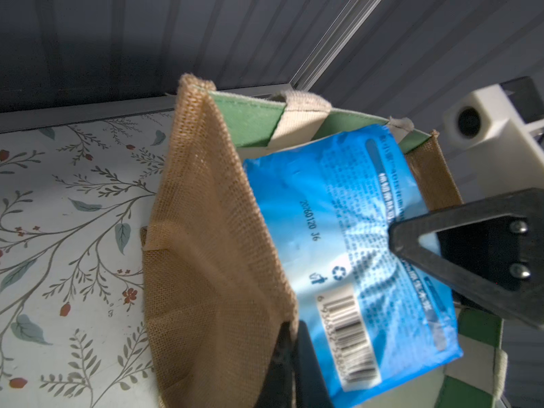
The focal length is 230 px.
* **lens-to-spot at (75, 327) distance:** 9 in
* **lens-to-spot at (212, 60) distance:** 14 in
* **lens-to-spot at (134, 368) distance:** 9 in
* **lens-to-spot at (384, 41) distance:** 18 in
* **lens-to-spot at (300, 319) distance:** 4 in
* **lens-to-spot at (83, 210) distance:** 10 in
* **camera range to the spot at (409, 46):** 17 in
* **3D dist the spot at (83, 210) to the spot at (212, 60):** 10 in
